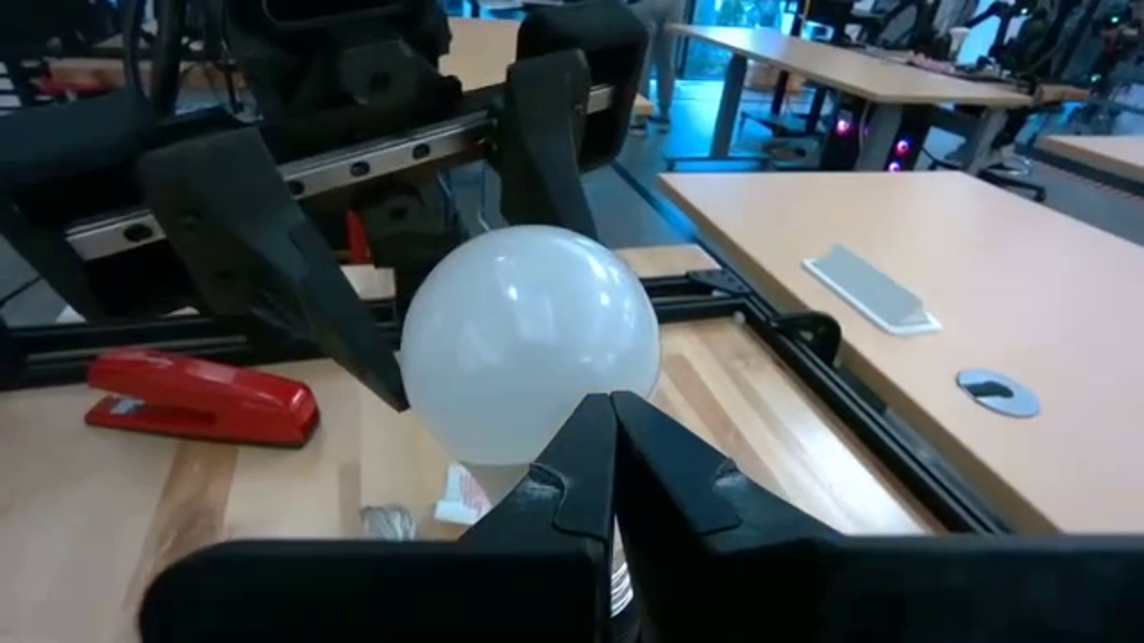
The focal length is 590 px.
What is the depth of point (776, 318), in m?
0.64
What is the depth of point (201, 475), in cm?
43.4
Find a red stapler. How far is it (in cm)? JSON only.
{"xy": [181, 395], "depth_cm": 44.8}
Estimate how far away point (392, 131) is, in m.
0.18
